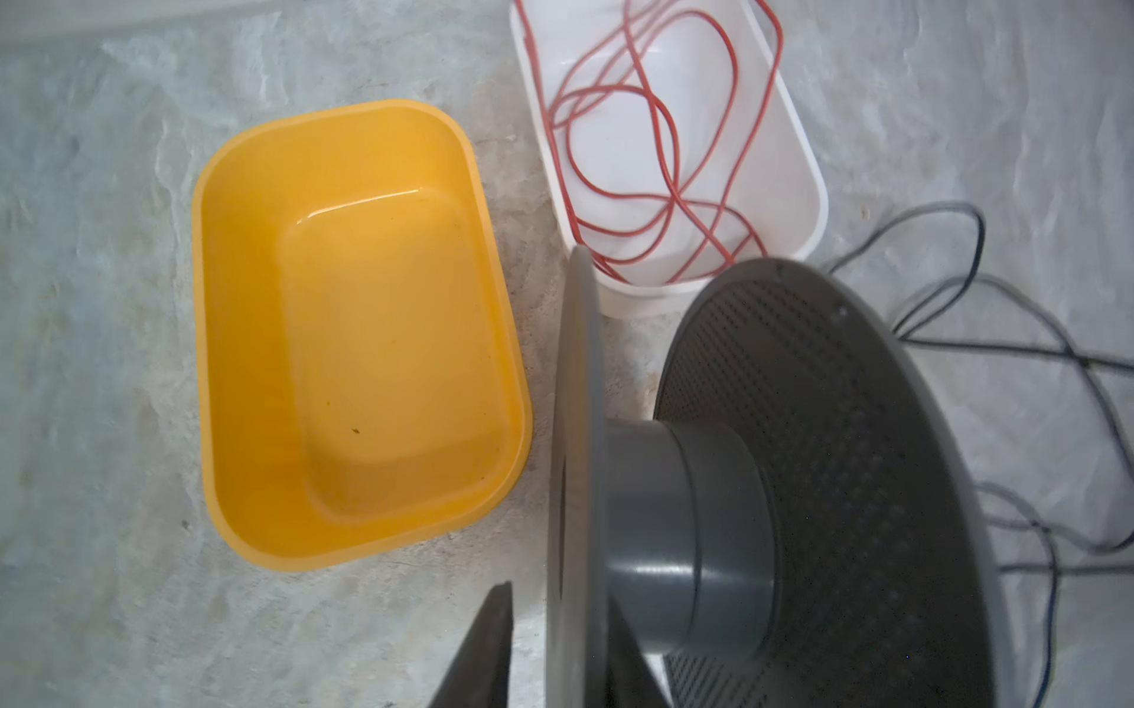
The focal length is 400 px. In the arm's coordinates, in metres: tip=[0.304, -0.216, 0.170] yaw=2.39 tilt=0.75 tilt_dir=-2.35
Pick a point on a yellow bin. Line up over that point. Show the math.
Yellow bin: at (368, 404)
Where the gripper would land: (536, 540)
Error right in the picture ≈ -0.112 m
Error up in the picture ≈ 0.080 m
Picture right, in the arm's axes = (cos(yaw), sin(yaw)) = (cos(2.39), sin(2.39)) = (-0.731, 0.683)
Picture up, in the arm's axes = (-sin(yaw), cos(yaw)) = (-0.683, -0.731)
Move = error right · picture right + error up · picture up = -0.112 · (-0.731, 0.683) + 0.080 · (-0.683, -0.731) = (0.027, -0.135) m
New position = tip + move = (0.304, -0.216) + (0.027, -0.135) = (0.331, -0.351) m
Length of the move = √(0.027² + (-0.135)²) = 0.138 m
Lined up before moving (within 0.02 m)? 0.138 ≥ 0.02, so no
